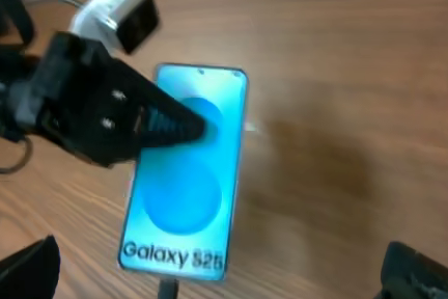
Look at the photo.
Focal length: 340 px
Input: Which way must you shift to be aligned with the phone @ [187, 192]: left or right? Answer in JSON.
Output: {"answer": "left"}
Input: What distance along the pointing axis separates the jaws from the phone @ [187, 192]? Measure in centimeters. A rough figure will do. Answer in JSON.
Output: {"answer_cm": 11}
